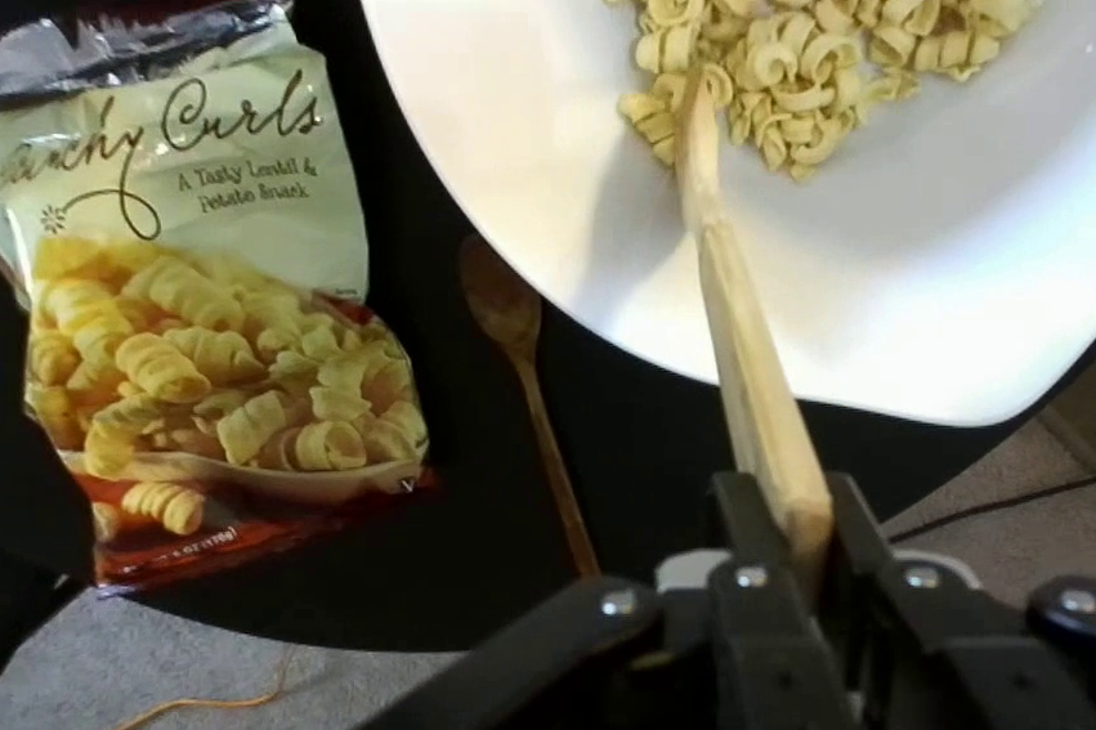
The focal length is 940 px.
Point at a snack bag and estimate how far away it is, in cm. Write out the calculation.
Location: (141, 153)
Endpoints: (29, 330), (360, 213)
Apparent span = √((360 − 29)² + (330 − 213)²) = 351 px
True span ≈ 16.6 cm
Depth = focal length × true span ÷ apparent span = 940 × 16.6 ÷ 351 = 44.5 cm
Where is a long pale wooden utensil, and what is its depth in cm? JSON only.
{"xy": [775, 456], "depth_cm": 16.2}
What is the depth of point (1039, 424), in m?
1.263
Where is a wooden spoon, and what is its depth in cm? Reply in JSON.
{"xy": [506, 308], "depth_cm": 50.2}
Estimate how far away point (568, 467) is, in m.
0.548
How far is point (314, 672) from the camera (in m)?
1.679
